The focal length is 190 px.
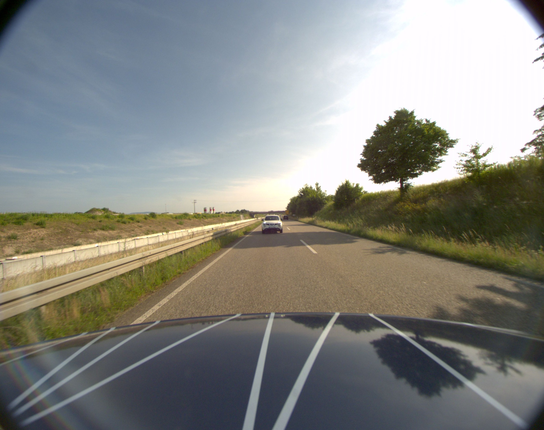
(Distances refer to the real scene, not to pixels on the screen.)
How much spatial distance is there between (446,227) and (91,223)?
67253 mm

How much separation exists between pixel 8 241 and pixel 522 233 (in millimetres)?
56358

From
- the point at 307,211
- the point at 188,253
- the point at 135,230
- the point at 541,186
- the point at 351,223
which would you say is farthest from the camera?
the point at 135,230

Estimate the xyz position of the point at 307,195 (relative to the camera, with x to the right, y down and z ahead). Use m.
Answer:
(9.81, -6.16, 55.02)

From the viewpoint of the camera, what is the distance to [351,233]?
1413 centimetres

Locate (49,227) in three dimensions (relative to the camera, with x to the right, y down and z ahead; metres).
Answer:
(-45.18, 2.18, 38.51)

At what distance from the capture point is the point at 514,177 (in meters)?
10.0

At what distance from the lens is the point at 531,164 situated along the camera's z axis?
1012cm

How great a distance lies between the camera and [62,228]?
40.5 m

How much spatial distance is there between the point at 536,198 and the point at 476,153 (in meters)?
4.04

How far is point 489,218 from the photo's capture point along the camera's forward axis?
28.9 ft

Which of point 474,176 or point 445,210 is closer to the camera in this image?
point 445,210

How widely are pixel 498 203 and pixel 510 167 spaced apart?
3.66m

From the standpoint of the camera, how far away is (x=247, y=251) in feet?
29.4

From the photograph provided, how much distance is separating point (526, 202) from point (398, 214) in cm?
727

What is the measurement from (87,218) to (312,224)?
2286 inches

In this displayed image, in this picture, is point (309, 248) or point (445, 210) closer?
point (309, 248)

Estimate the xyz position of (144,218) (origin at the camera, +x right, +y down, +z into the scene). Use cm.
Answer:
(-4749, 45, 7062)

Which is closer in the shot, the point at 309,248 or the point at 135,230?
the point at 309,248

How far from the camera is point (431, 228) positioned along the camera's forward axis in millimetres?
10810

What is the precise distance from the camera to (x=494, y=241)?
7751 millimetres

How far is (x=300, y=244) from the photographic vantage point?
10754 millimetres

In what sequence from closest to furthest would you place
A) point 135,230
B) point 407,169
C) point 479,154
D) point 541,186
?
point 541,186 → point 479,154 → point 407,169 → point 135,230
